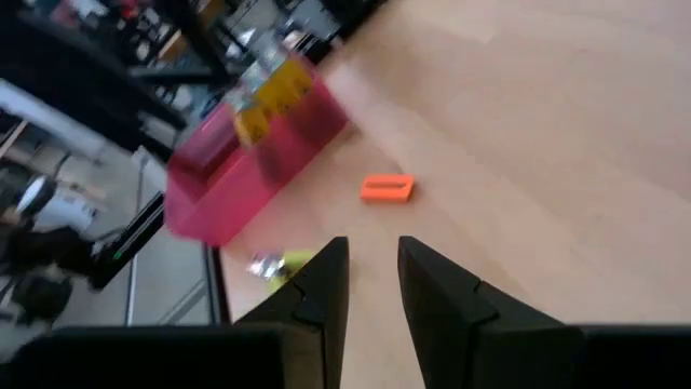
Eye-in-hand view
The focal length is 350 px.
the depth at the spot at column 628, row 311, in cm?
Maybe 17.7 centimeters.
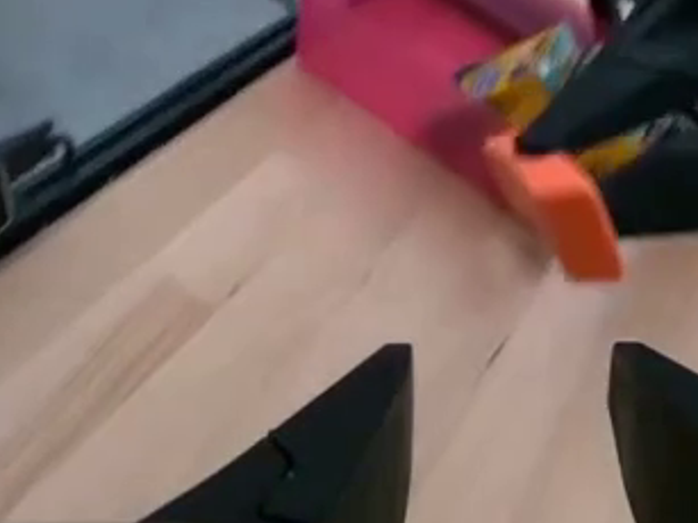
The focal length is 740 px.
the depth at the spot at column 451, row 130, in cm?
Maybe 48.8 centimeters.
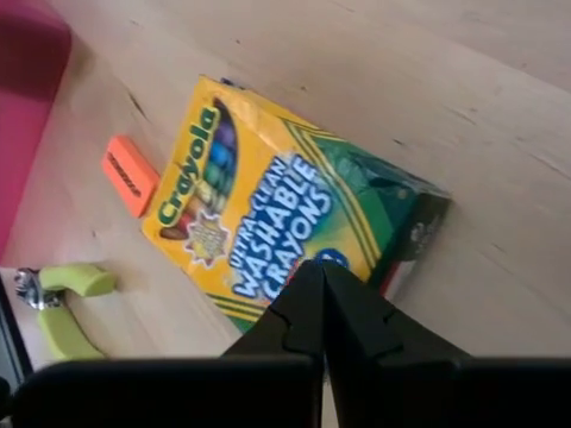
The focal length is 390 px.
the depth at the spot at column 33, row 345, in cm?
Maybe 29.8 centimeters.
